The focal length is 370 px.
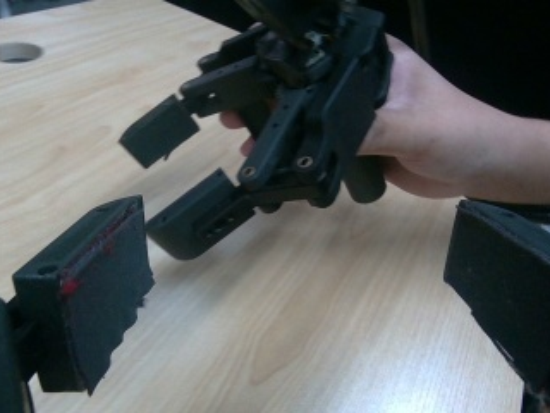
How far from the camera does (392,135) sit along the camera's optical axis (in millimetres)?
166

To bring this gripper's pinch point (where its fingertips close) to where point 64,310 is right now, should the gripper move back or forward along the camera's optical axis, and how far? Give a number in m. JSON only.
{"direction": "back", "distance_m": 0.051}

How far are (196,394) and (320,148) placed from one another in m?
0.134

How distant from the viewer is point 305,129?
137 millimetres

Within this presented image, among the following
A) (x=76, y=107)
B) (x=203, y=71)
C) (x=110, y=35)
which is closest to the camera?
(x=203, y=71)

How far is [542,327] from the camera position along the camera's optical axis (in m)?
0.070

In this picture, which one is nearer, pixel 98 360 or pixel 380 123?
pixel 98 360

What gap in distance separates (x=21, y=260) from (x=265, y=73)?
0.177m

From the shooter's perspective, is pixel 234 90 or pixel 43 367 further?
pixel 234 90

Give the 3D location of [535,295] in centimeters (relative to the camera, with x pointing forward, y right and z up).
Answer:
(7.1, 4.9, -1.7)

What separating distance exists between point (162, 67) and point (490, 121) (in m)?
0.338

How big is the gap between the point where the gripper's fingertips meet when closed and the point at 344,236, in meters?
0.167

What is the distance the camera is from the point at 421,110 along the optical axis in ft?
0.558

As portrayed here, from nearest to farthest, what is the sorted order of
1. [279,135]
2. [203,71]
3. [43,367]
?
[43,367]
[279,135]
[203,71]

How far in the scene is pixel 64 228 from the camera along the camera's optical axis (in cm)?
23.5

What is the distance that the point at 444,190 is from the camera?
214 mm

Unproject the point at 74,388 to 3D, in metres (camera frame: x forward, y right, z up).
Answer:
(0.067, -0.037, -0.033)

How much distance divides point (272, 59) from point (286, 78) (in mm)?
11

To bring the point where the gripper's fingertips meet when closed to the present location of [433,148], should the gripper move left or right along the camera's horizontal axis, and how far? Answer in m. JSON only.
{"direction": "right", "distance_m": 0.068}

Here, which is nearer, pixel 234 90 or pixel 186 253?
pixel 186 253

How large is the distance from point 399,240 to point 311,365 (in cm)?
12.4

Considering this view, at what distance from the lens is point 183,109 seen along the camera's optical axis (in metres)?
0.204

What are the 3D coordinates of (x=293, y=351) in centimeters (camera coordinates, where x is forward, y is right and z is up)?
(20.5, 1.0, -8.0)

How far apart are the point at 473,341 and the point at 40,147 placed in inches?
13.20

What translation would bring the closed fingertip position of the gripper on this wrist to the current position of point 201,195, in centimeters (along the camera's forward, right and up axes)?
(2.3, -3.3, 1.2)

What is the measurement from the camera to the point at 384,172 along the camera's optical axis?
0.230m

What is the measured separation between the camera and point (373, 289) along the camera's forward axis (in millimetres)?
245
